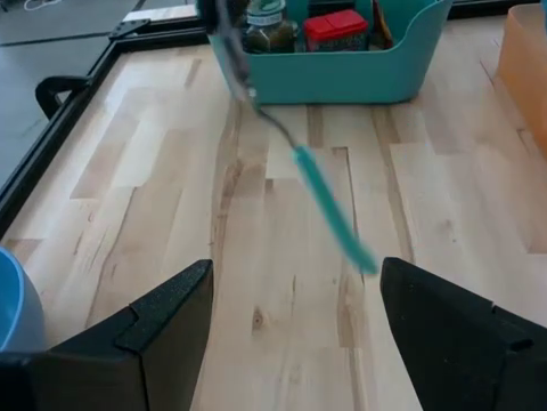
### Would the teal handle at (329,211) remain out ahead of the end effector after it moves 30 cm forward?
No.

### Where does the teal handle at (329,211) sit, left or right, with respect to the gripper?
For the teal handle at (329,211), it's right.

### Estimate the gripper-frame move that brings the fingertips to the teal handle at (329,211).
It's 4.8 cm right, 6.1 cm down and 21.8 cm forward.

